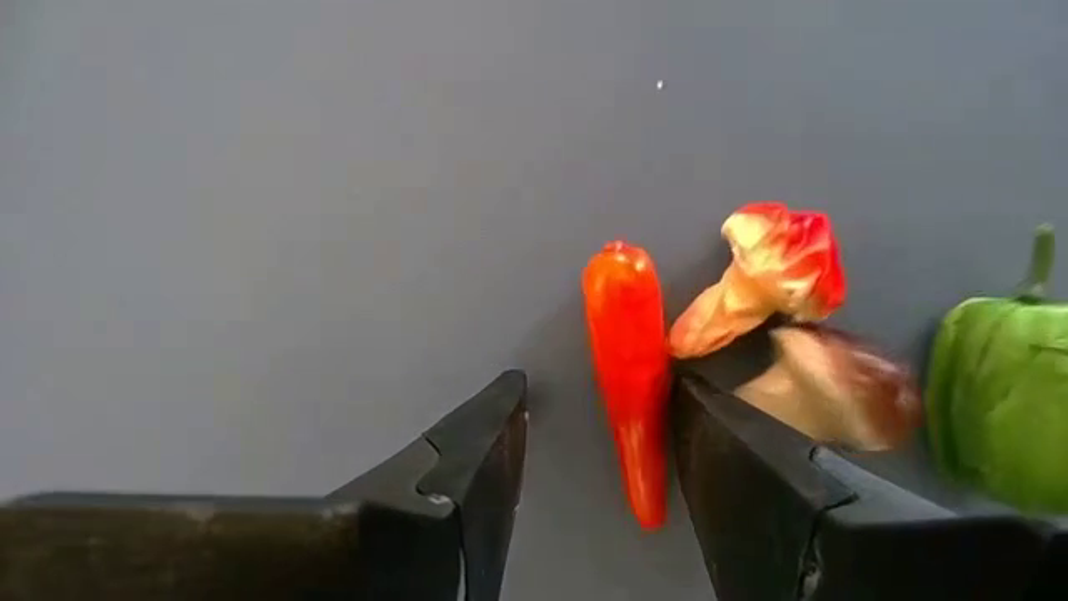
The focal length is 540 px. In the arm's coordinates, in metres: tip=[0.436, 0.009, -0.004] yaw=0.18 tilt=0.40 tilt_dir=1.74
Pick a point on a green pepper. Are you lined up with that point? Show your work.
Green pepper: at (1002, 393)
Spot straight below the gripper: (588, 400)
Offset right in the image ~ 0.070 m
Offset up in the image ~ 0.003 m
Image right, in the arm's axes = (cos(yaw), sin(yaw)) = (cos(0.18), sin(0.18)) = (0.984, 0.179)
Image up, in the arm's axes = (-sin(yaw), cos(yaw)) = (-0.179, 0.984)
Move = offset right * image right + offset up * image up = 0.070 * (0.984, 0.179) + 0.003 * (-0.179, 0.984) = (0.068, 0.015) m
Target = tip + move = (0.436, 0.009) + (0.068, 0.015) = (0.504, 0.024) m
Length of the move = sqrt(0.068**2 + 0.015**2) = 0.070 m
Lined up (within 0.02 m)? 0.070 >= 0.02, so no
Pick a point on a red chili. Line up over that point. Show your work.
Red chili: at (628, 401)
Spot straight below the gripper: (588, 400)
Offset right in the image ~ 0.006 m
Offset up in the image ~ 0.001 m
Image right, in the arm's axes = (cos(yaw), sin(yaw)) = (cos(0.18), sin(0.18)) = (0.984, 0.179)
Image up, in the arm's axes = (-sin(yaw), cos(yaw)) = (-0.179, 0.984)
Move = offset right * image right + offset up * image up = 0.006 * (0.984, 0.179) + 0.001 * (-0.179, 0.984) = (0.006, 0.002) m
Target = tip + move = (0.436, 0.009) + (0.006, 0.002) = (0.442, 0.011) m
Length of the move = sqrt(0.006**2 + 0.002**2) = 0.006 m
Lined up to begin with (within 0.02 m)? 0.006 < 0.02, so yes
